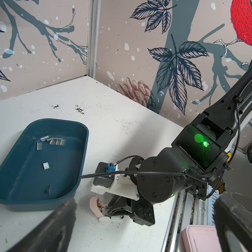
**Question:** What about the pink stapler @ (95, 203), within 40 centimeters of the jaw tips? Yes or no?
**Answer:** yes

